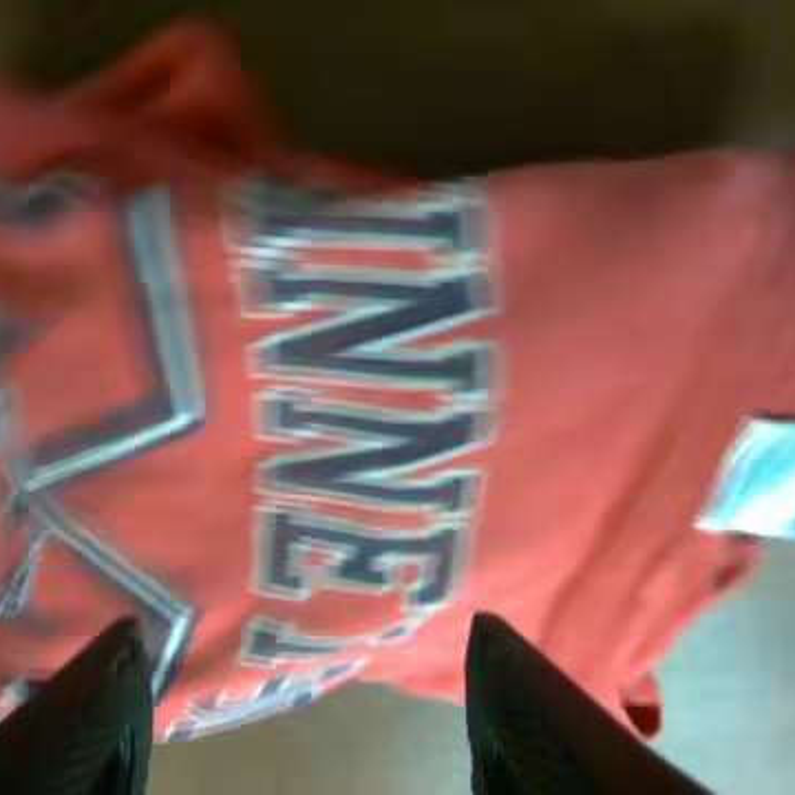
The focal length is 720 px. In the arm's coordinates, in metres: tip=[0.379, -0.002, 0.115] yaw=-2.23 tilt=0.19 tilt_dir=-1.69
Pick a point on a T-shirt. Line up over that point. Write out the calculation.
T-shirt: pixel (533, 332)
Going straight down, the gripper lands at: (267, 479)
Gap right in the picture: about 0.051 m
Gap up in the picture: about 0.029 m
Picture right, in the arm's axes = (cos(yaw), sin(yaw)) = (cos(-2.23), sin(-2.23)) = (-0.612, -0.790)
Picture up, in the arm's axes = (-sin(yaw), cos(yaw)) = (0.790, -0.612)
Move = gap right * picture right + gap up * picture up = 0.051 * (-0.612, -0.790) + 0.029 * (0.790, -0.612) = (-0.008, -0.058) m
Goal = tip + move = (0.379, -0.002) + (-0.008, -0.058) = (0.371, -0.060) m
Length of the move = sqrt((-0.008)^2 + (-0.058)^2) = 0.059 m
Lined up before the move (within 0.02 m)? 0.059 >= 0.02, so no
